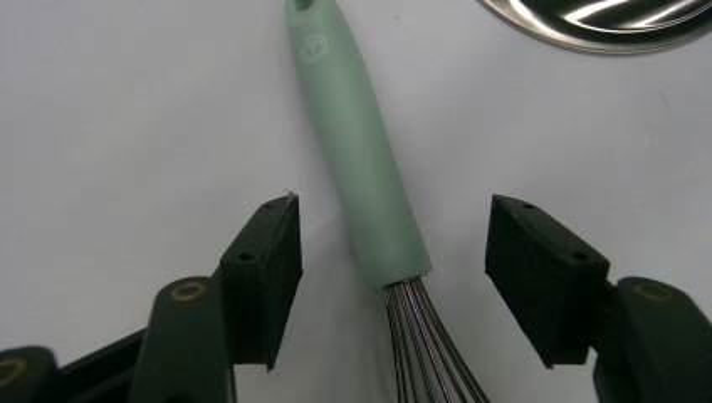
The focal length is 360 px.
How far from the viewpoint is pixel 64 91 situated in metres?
0.147

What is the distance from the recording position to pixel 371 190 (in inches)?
4.53

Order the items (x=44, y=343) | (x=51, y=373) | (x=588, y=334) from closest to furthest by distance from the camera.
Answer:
1. (x=51, y=373)
2. (x=588, y=334)
3. (x=44, y=343)

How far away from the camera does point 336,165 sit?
122 millimetres

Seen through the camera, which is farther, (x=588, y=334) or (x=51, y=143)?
(x=51, y=143)

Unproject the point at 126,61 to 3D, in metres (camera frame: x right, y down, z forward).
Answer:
(-0.094, -0.058, 0.149)

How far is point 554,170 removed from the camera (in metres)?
0.140

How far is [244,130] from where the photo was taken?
0.471 feet

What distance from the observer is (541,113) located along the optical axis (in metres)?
0.144

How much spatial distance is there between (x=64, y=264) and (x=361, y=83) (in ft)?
0.424

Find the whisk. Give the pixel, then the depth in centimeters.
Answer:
(361, 177), 11.7 centimeters

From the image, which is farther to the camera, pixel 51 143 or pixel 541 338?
pixel 51 143

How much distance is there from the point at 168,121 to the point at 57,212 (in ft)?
0.178

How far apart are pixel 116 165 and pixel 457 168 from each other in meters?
0.133

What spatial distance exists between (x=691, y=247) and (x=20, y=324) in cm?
24.9

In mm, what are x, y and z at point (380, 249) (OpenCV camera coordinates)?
(8, 15, 111)

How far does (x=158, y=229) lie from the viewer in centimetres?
13.7

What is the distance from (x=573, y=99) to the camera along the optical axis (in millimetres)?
145
